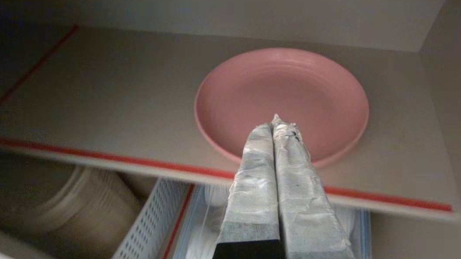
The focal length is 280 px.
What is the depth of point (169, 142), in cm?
34.7
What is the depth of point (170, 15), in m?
0.454
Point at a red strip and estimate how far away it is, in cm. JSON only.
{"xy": [62, 41], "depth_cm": 48.8}
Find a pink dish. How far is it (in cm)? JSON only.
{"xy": [285, 81], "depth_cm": 39.0}
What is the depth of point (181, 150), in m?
0.337
